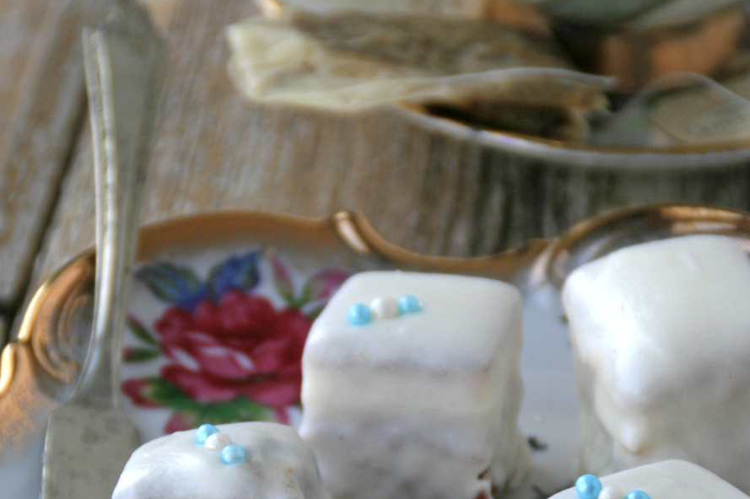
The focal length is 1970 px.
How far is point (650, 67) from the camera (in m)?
0.347
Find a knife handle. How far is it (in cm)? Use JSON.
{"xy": [118, 172], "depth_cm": 31.0}
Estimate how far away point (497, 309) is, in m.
0.273
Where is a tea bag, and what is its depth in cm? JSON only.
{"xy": [409, 66], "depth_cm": 33.8}
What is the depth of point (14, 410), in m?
0.281
